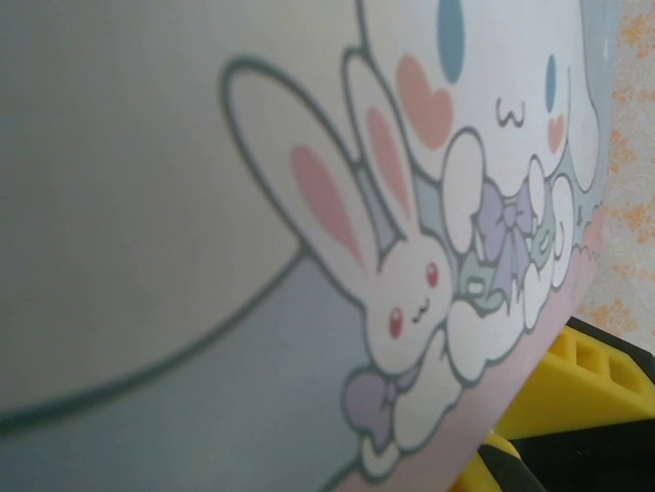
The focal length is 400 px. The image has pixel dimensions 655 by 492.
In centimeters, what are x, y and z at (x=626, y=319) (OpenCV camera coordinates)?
(40.8, 9.7, 53.4)

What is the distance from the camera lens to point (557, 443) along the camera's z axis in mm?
144

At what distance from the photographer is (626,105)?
49.5 cm

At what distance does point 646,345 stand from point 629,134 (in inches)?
10.82

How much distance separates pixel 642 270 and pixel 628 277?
0.056 feet

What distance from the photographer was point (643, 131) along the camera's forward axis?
490 mm

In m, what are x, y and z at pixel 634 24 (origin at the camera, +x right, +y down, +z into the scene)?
(0.372, -0.266, 0.477)

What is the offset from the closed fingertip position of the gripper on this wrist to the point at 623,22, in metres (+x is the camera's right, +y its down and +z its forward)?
(0.362, -0.306, 0.389)

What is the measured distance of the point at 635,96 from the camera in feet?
1.602

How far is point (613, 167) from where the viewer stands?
0.513m

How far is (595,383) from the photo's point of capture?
0.119 metres

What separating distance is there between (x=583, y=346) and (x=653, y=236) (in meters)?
0.502

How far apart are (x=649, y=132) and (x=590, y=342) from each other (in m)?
0.504

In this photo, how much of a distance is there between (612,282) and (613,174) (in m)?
0.143

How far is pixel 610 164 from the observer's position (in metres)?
0.515

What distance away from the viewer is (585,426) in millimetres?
132

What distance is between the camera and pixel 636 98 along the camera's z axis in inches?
19.22

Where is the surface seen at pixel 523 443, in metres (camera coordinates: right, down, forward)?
(0.078, 0.076, 0.154)

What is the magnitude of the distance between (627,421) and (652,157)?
19.98 inches
